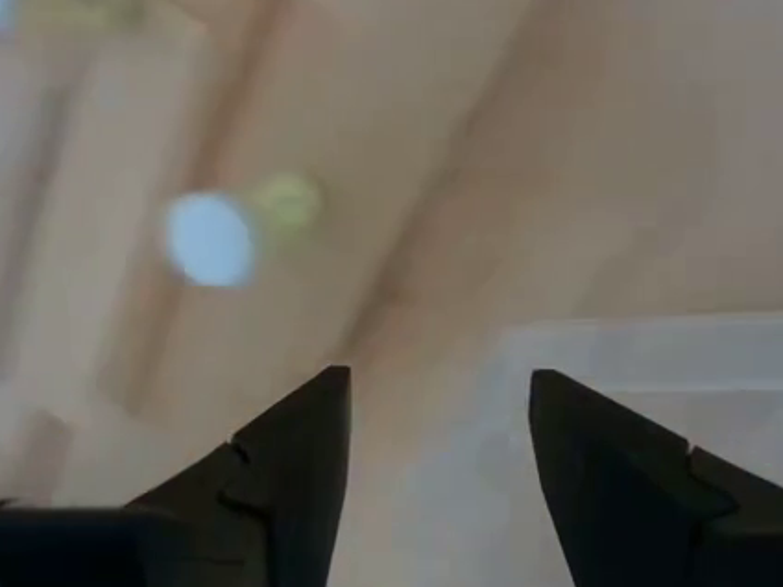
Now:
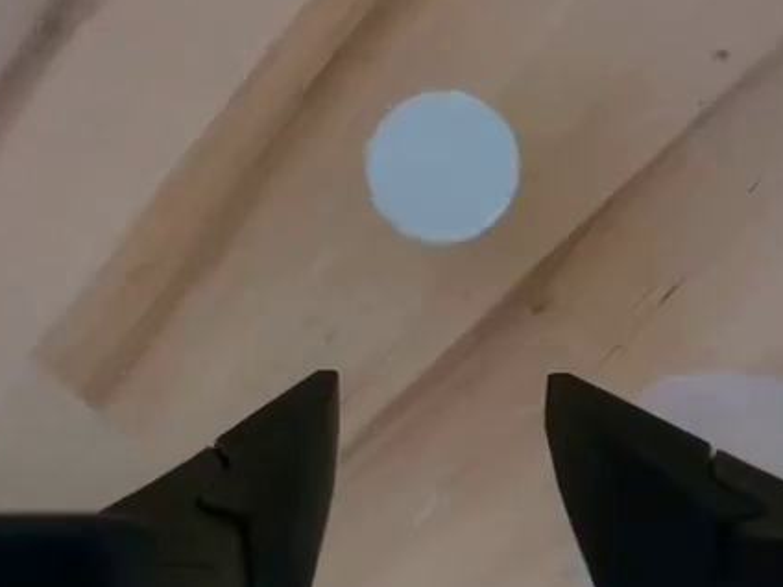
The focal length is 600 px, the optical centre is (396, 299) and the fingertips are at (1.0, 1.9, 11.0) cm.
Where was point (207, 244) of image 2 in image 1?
[168, 294]
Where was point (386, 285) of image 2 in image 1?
[281, 302]
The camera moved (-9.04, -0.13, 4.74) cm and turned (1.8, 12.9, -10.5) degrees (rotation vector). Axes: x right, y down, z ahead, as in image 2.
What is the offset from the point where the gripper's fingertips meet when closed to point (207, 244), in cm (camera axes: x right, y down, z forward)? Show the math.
Same point in image 1: (168, 294)
Lens distortion: small
Without the rotation = (168, 294) rotated by (-1.8, -12.9, 10.5) degrees = (1, 253)
Shift in x = 1 - 207 = -206 px
Pixels from centre = 1 - 396 = -395 px
Depth = (focal length * move right - pixels from centre * move ahead) / shift = (600 * (-9.04) - (-395) * 4.74) / (-206) = (-5424 - (-1872.3)) / (-206) = -3551.7 / (-206) = 17.2 cm
Right of the camera = (x - centre x) * depth / focal length = (207 - 396) * 17.2 / 600 = -5.4 cm
Down from the camera = (y - centre y) * depth / focal length = (244 - 299) * 17.2 / 600 = -1.6 cm
From the fingertips = (right, down, depth) - fingertips = (-5.4, -1.6, 17.2) - (1.0, 1.9, 11.0) = (-6.4, -3.5, 6.2) cm
Between the fingers? no
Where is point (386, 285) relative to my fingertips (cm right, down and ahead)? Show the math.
Same point in image 1: (281, 302)
Lens distortion: small
Without the rotation = (281, 302) rotated by (-1.8, -12.9, 10.5) degrees = (132, 286)
Shift in x = 132 - 386 = -254 px
Pixels from centre = 132 - 396 = -264 px
Depth = (focal length * move right - pixels from centre * move ahead) / shift = (600 * (-9.04) - (-264) * 4.74) / (-254) = (-5424 - (-1251.36)) / (-254) = -4172.64 / (-254) = 16.4 cm
Right of the camera = (x - centre x) * depth / focal length = (386 - 396) * 16.4 / 600 = -0.3 cm
Down from the camera = (y - centre y) * depth / focal length = (285 - 299) * 16.4 / 600 = -0.4 cm
From the fingertips = (right, down, depth) - fingertips = (-0.3, -0.4, 16.4) - (1.0, 1.9, 11.0) = (-1.3, -2.3, 5.4) cm
Between the fingers? no
